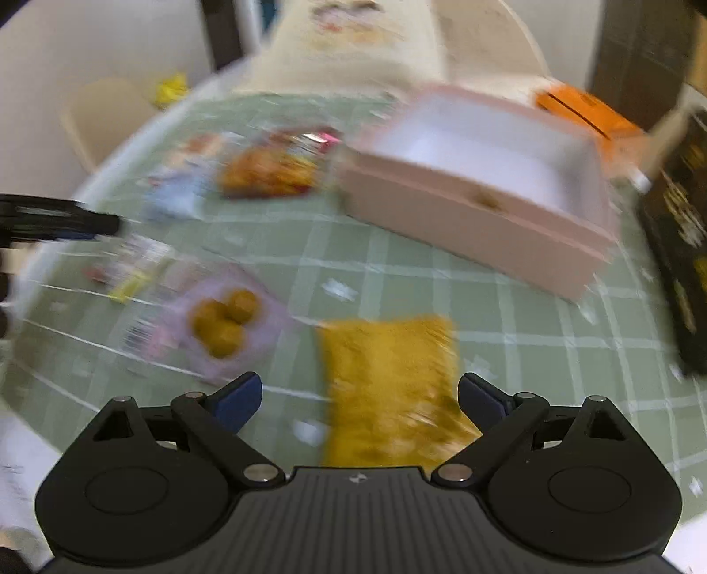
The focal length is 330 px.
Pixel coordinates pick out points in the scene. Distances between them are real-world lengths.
How far apart, point to point, are pixel column 464, row 92 and pixel column 140, row 254?
38 cm
I want to know how far pixel column 380, row 24 is from the camera.
39 cm
How much deeper does pixel column 429, row 70 sit in the image than pixel column 464, row 92?
9 cm
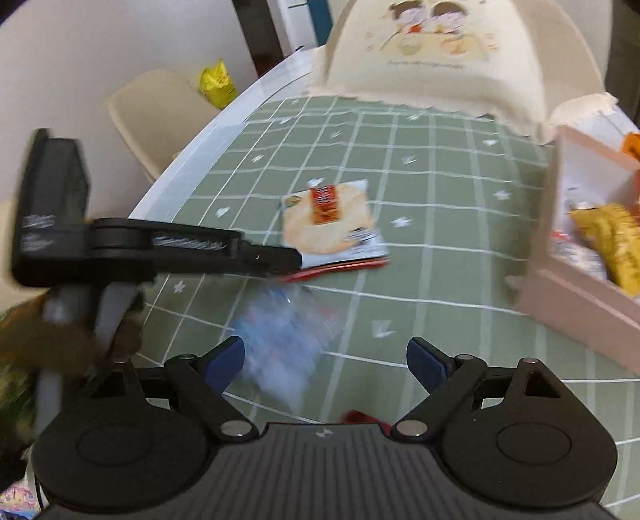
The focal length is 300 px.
How far apart, point to point, are pixel column 476, row 137 and pixel column 518, row 52?
16 cm
I want to know how far pixel column 353, row 200 is from the camera.
25 cm
How much deeper does pixel column 293, row 151 sit in the image than pixel column 523, row 241?
14 cm
